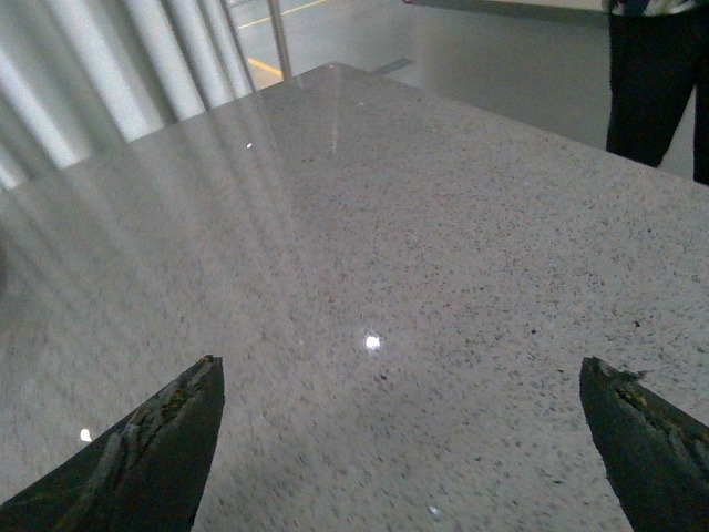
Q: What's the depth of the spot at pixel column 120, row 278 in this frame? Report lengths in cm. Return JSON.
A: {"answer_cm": 40.5}
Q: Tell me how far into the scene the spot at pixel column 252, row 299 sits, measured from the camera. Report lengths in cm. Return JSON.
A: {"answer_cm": 34.6}
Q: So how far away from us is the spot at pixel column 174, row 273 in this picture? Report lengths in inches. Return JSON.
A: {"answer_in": 15.6}
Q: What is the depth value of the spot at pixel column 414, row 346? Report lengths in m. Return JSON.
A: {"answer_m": 0.278}
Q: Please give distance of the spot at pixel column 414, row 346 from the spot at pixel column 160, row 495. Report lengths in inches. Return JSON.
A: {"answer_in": 8.5}
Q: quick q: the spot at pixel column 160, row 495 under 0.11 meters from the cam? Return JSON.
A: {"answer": true}
